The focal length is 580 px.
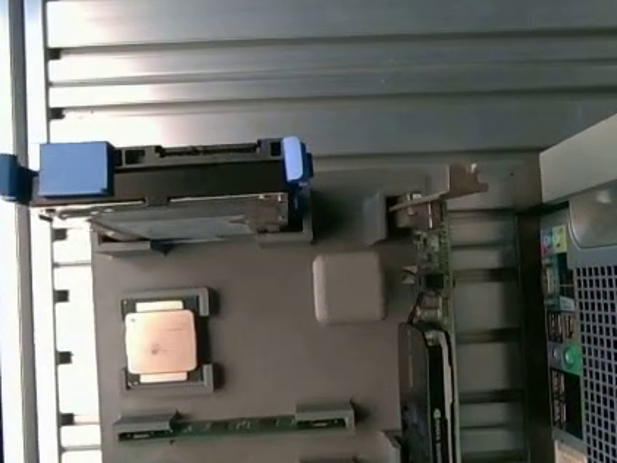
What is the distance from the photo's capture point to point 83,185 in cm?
21.7

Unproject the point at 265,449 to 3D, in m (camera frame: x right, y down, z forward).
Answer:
(-0.027, 0.138, 0.358)

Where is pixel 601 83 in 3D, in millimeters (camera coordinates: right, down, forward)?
(200, -101, 401)

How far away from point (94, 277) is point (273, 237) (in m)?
0.124

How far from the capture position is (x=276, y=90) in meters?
0.394

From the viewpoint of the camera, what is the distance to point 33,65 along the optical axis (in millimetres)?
386

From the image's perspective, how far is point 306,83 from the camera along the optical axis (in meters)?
0.395

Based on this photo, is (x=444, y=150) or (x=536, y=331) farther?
(x=444, y=150)

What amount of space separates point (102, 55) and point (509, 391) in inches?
13.82

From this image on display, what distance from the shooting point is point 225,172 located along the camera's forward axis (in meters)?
0.225

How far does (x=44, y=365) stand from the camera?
36.7 centimetres

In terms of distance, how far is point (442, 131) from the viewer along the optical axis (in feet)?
1.294

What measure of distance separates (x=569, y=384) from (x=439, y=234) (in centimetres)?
12.5

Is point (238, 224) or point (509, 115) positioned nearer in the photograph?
point (238, 224)

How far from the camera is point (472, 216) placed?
38.9cm

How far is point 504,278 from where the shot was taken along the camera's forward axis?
1.261 ft

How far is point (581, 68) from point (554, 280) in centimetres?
15.5

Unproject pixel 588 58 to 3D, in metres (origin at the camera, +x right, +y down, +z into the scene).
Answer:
(0.191, -0.118, 0.403)

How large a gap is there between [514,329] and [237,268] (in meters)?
0.187

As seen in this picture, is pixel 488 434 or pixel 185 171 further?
pixel 488 434

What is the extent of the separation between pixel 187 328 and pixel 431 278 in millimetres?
150

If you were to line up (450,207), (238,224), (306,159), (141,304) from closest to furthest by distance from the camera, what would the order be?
(306,159), (238,224), (141,304), (450,207)

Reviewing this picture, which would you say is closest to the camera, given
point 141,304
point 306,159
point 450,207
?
point 306,159
